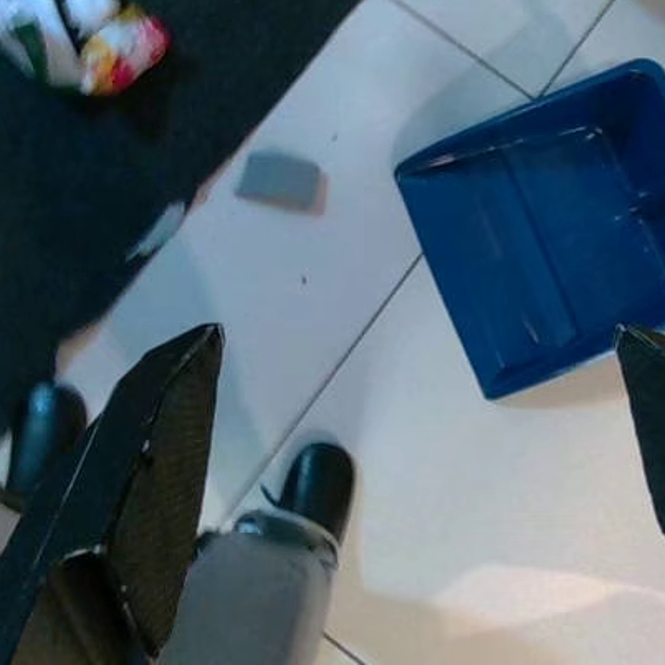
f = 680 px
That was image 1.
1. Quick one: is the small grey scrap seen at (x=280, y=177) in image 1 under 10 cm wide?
yep
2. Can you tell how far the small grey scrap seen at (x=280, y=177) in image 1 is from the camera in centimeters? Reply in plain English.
The photo places the small grey scrap seen at (x=280, y=177) in image 1 at a depth of 73.0 cm.
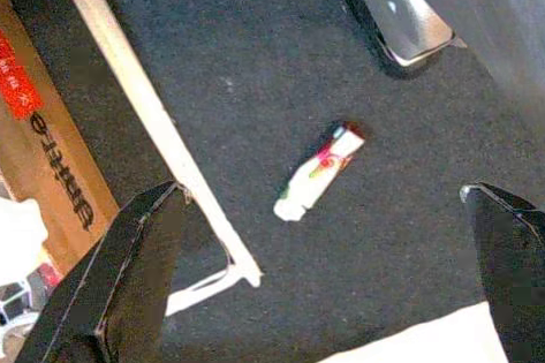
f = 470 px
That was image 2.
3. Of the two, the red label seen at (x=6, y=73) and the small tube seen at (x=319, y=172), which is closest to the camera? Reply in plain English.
From the camera's viewpoint, the closer of the red label seen at (x=6, y=73) and the small tube seen at (x=319, y=172) is the red label.
